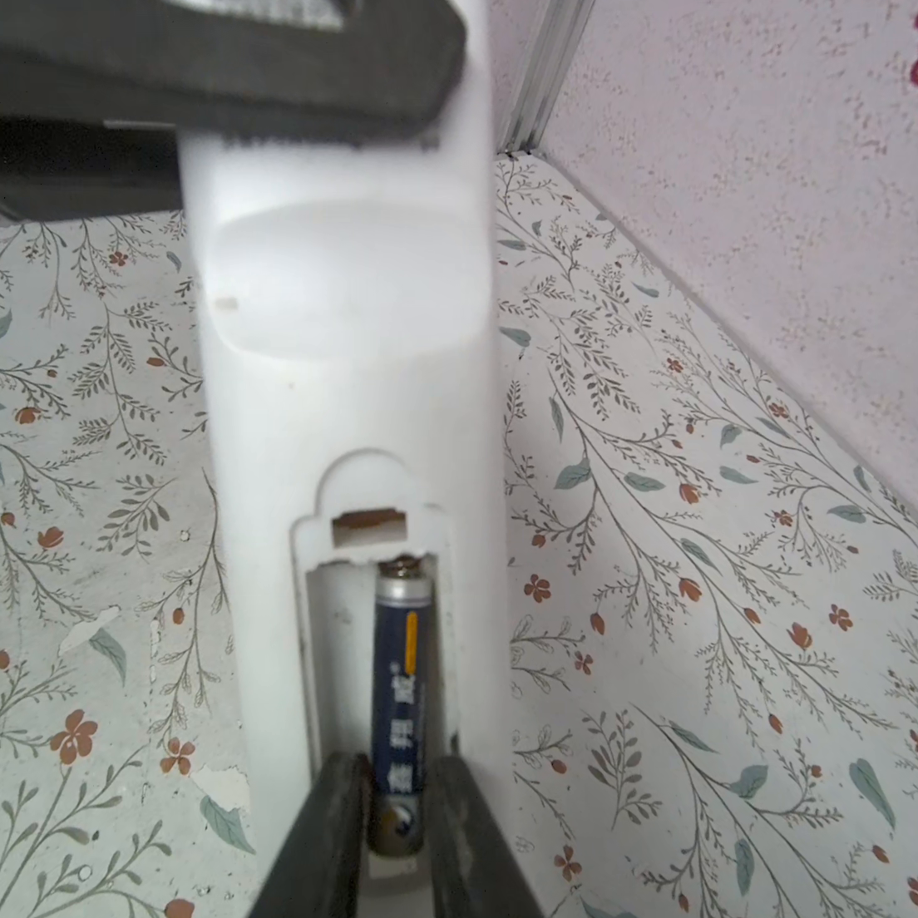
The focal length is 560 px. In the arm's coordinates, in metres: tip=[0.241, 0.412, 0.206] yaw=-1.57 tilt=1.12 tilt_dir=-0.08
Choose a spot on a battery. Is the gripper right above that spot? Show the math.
Battery: pixel (405, 599)
Where the gripper would land: (390, 788)
Gap right in the picture ≈ -0.002 m
Gap up in the picture ≈ 0.021 m
Picture right, in the arm's axes = (cos(yaw), sin(yaw)) = (cos(-1.57), sin(-1.57)) = (0.001, -1.000)
Picture up, in the arm's axes = (-sin(yaw), cos(yaw)) = (1.000, 0.001)
Move = gap right * picture right + gap up * picture up = -0.002 * (0.001, -1.000) + 0.021 * (1.000, 0.001) = (0.021, 0.002) m
Target = tip + move = (0.241, 0.412) + (0.021, 0.002) = (0.262, 0.414) m
Length of the move = sqrt(0.021^2 + 0.002^2) = 0.021 m
Lined up (within 0.02 m)? 0.021 >= 0.02, so no
